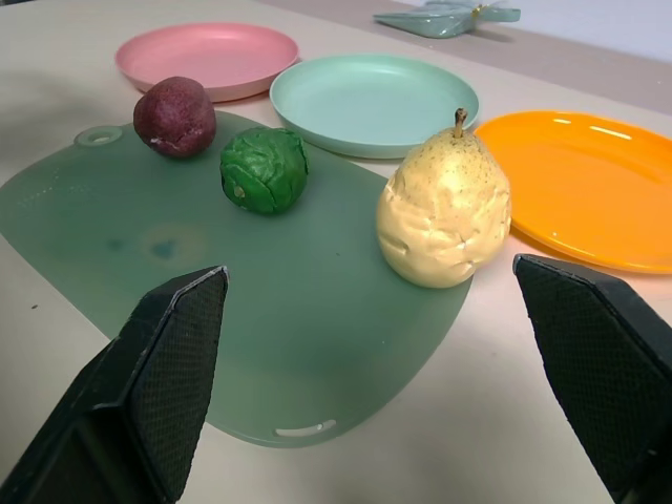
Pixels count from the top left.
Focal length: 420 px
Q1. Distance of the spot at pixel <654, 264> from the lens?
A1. ~241 mm

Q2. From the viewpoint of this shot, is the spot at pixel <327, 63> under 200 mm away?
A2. Nope

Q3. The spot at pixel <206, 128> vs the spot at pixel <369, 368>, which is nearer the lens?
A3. The spot at pixel <369, 368>

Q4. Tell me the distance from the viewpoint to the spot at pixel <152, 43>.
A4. ~479 mm

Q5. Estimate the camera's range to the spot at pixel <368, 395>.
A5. ~194 mm

